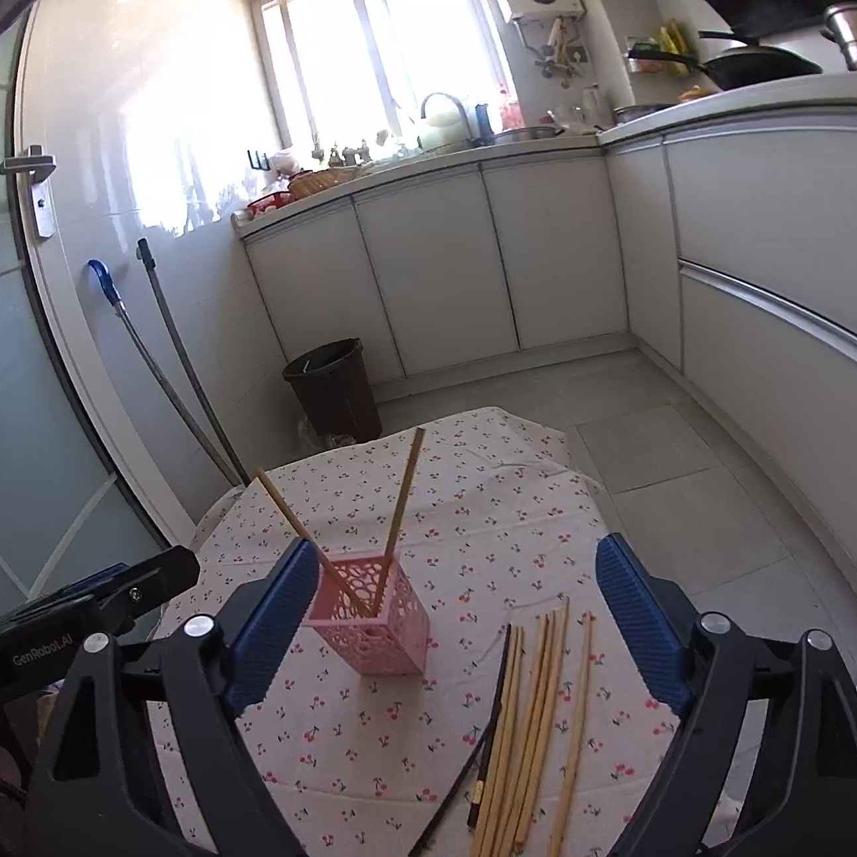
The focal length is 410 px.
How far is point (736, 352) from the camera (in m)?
0.701
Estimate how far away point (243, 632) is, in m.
0.072
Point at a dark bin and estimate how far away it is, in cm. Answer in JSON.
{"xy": [333, 389], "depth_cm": 109.9}
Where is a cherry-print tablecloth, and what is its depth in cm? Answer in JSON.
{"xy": [499, 520], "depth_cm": 47.9}
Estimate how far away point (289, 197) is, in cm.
113.9
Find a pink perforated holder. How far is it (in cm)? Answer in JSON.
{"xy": [376, 623], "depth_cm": 27.4}
